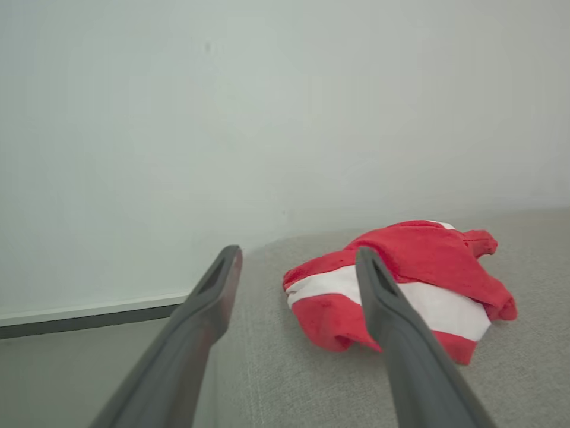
what is distance of pixel (389, 16) to the camera
(Unit: mm) Format: JSON
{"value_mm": 529}

distance from camera to pixel (157, 277)? (Unit: mm) Format: JSON
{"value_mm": 688}

Given pixel (335, 375) and pixel (458, 83), return the one farther from the camera. Format: JSON
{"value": "pixel (458, 83)"}

Is pixel (76, 191) at less than 900 mm from the camera? Format: JSON
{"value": true}

